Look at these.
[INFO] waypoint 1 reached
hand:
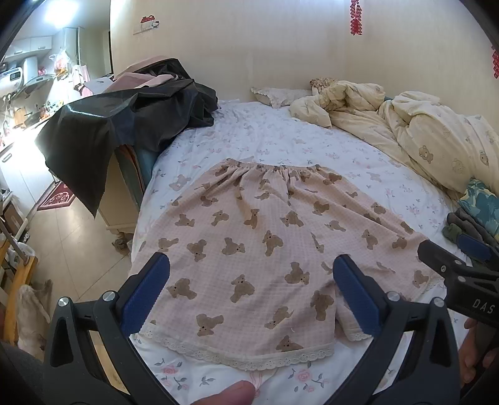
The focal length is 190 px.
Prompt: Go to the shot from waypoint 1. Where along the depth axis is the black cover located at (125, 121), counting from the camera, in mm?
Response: 362

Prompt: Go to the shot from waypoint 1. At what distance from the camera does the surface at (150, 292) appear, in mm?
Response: 80

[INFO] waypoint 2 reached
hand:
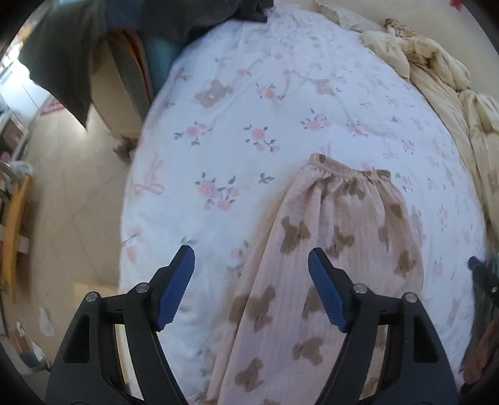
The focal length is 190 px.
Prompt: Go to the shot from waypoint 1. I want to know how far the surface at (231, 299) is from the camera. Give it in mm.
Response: 262

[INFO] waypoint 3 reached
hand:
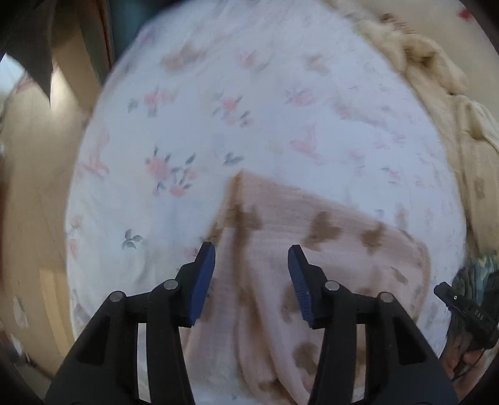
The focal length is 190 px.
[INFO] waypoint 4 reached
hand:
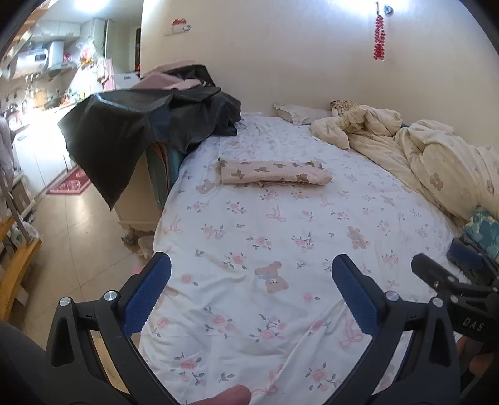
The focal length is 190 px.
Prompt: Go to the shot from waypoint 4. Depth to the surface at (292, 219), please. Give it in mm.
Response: 456

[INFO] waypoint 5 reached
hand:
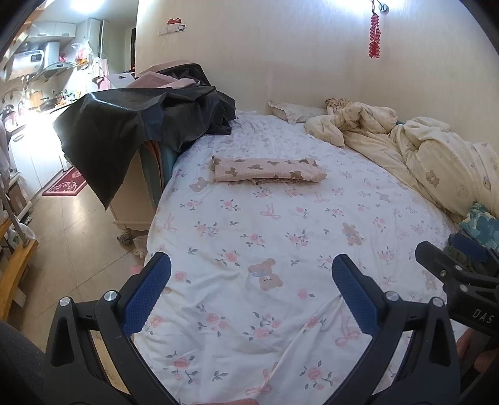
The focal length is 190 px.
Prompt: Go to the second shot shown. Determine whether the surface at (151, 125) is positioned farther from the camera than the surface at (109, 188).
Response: No.

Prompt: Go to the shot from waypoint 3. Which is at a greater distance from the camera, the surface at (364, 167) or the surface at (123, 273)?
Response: surface at (364, 167)

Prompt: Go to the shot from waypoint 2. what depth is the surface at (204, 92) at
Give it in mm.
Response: 278

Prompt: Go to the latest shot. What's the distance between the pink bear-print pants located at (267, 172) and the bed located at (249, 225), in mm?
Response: 201

